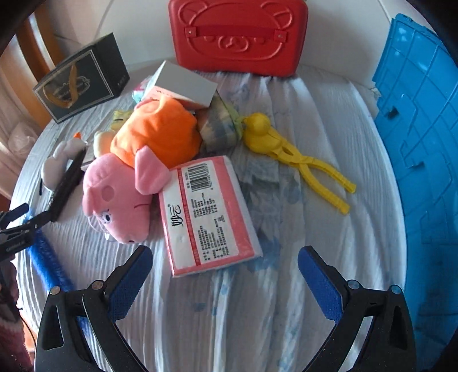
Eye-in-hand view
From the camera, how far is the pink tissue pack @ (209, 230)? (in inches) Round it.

6 inches.

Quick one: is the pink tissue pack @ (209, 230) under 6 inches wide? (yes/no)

Yes.

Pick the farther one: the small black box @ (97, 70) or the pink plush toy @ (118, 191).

The small black box.

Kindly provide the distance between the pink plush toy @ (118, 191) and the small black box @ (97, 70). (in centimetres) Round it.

36 centimetres.

